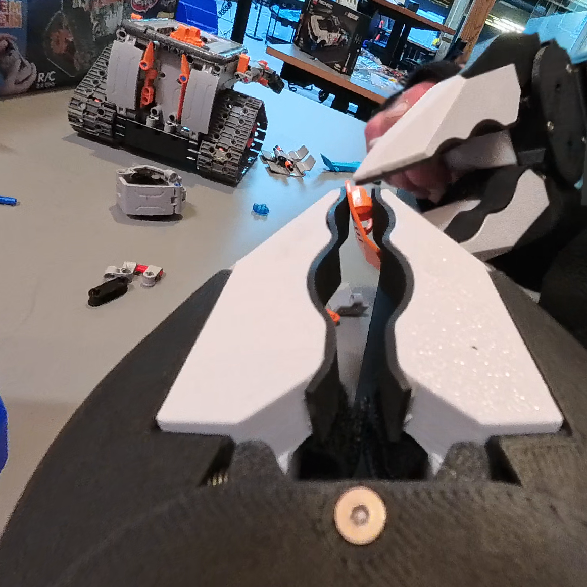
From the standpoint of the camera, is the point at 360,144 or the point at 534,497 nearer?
the point at 534,497

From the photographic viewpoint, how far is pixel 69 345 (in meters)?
0.24

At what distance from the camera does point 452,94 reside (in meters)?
0.14

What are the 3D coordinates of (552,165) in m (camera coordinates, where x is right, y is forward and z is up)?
(0.130, 0.179, 0.064)

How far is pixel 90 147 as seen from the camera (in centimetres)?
39.5

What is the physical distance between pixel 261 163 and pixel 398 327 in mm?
434

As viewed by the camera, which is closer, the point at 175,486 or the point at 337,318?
the point at 175,486

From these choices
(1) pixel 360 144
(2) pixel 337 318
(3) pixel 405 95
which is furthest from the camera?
(1) pixel 360 144

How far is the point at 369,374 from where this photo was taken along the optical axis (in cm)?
25.6

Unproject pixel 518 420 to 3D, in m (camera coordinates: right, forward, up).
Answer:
(0.035, 0.062, -0.020)

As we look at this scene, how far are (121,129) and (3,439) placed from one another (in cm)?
31.3

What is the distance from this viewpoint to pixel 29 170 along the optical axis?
1.124 ft

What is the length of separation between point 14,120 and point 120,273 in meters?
0.24

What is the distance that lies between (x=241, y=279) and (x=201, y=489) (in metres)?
0.05

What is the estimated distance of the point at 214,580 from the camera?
2.02 inches

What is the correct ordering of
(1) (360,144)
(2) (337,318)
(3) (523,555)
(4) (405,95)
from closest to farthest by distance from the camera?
(3) (523,555) → (4) (405,95) → (2) (337,318) → (1) (360,144)

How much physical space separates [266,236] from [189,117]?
12.7cm

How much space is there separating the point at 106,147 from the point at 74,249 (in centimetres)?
16.1

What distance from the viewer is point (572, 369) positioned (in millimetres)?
67

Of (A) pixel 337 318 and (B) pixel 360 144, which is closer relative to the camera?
(A) pixel 337 318

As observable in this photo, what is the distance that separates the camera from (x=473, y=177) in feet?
0.65

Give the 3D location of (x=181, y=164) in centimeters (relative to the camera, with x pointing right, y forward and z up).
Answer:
(-11.0, 41.7, 13.1)

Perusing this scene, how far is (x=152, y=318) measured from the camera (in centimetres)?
26.2
